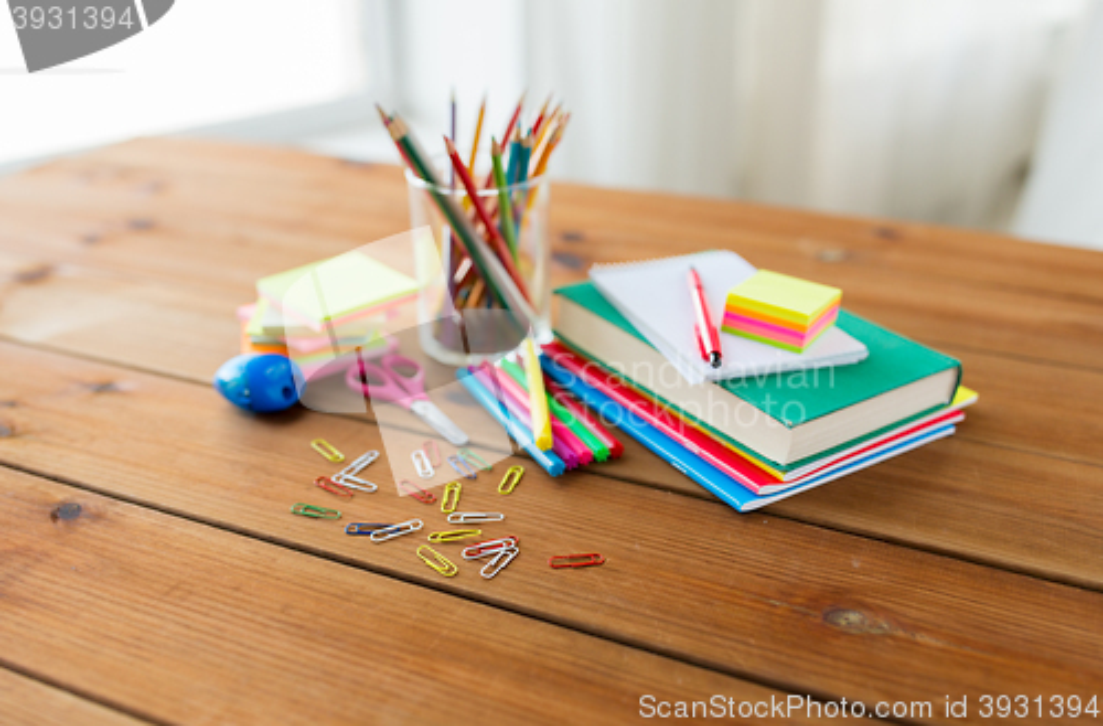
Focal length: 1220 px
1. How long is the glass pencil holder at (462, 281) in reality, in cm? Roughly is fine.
11
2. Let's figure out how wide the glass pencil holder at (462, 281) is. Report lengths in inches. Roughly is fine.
3
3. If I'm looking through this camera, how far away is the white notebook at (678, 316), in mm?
640
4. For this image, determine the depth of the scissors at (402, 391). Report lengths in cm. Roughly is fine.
67
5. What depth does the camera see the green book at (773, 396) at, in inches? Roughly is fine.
23
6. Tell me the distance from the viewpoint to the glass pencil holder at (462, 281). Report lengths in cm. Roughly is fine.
66
